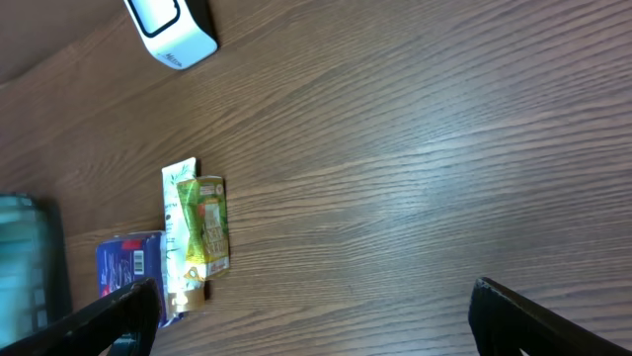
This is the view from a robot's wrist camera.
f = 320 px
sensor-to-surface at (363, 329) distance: 37.3 cm
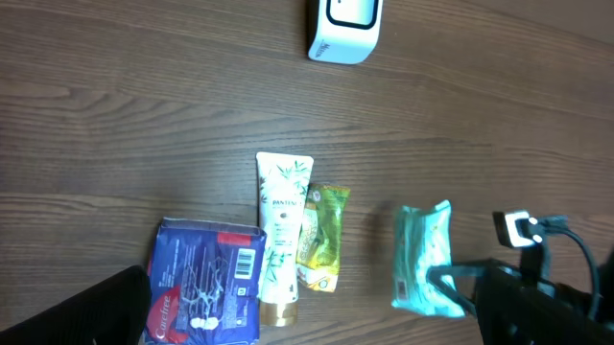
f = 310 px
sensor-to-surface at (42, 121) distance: 34.8 cm
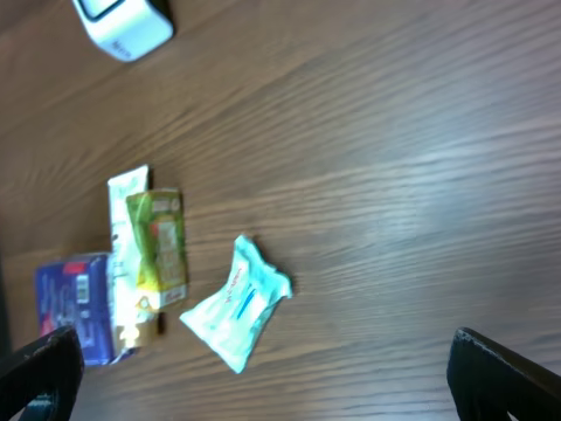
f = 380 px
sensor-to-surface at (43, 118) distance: 56.7 cm
